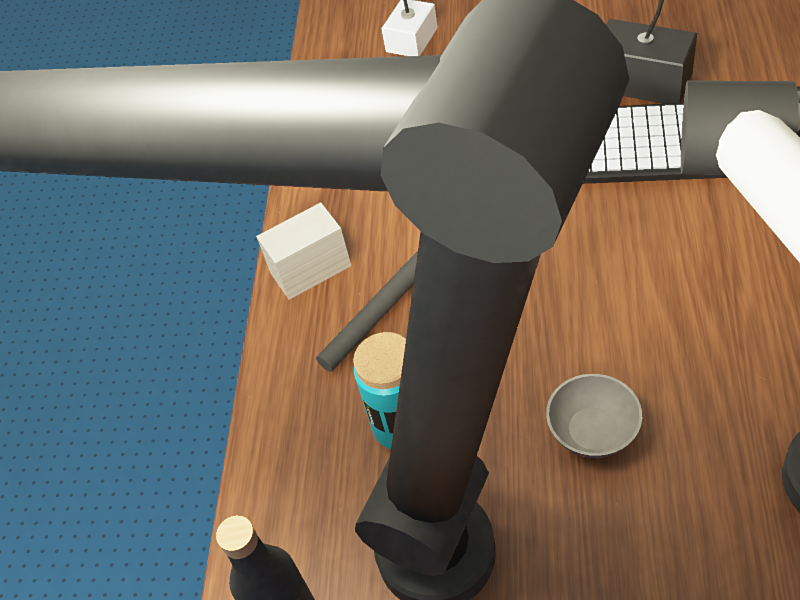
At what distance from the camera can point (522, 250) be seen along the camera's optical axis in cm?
48.7

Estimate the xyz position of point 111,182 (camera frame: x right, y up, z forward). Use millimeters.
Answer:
(-704, 287, 2476)

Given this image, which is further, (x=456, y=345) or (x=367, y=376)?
(x=367, y=376)

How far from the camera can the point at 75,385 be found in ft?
6.951

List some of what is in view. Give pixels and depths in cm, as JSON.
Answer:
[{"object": "bottle", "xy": [259, 565], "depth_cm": 84.4}, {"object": "block", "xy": [304, 250], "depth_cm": 121.0}]

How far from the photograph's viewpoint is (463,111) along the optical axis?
0.444m

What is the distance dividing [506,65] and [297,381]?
0.767 metres

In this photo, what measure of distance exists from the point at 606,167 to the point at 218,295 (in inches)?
44.89

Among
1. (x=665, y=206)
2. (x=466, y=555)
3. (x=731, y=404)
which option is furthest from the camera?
(x=665, y=206)

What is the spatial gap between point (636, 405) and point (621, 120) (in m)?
0.445

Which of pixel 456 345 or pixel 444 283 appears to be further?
pixel 456 345

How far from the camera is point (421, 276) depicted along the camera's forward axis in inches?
23.23

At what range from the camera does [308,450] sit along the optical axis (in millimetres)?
1122

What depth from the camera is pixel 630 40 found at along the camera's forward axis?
4.418ft

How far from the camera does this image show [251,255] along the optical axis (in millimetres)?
2269

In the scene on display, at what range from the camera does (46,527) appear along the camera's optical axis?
1925mm

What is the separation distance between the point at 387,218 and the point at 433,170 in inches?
33.33

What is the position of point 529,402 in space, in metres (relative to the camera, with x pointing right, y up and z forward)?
(0.143, -0.113, 1.120)
